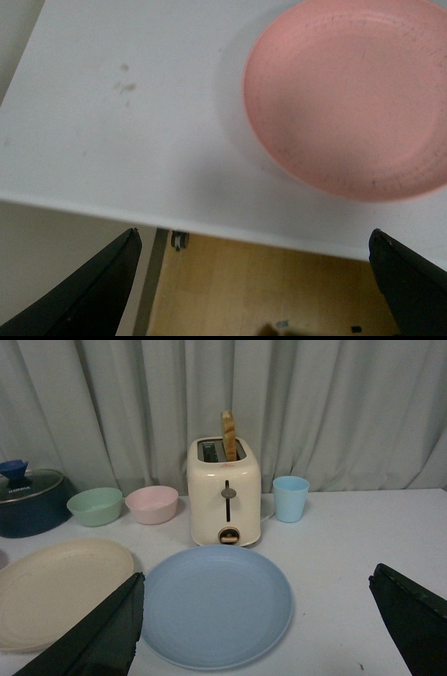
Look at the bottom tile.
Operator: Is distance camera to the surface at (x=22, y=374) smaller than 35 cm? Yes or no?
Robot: no
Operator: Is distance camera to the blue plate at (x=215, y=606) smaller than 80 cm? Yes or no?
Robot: yes
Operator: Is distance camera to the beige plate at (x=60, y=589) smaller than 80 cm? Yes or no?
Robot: yes
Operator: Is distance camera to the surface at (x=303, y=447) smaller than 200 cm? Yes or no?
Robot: yes
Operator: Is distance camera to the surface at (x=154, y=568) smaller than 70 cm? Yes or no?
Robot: yes
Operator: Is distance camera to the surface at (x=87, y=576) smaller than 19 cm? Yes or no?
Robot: no
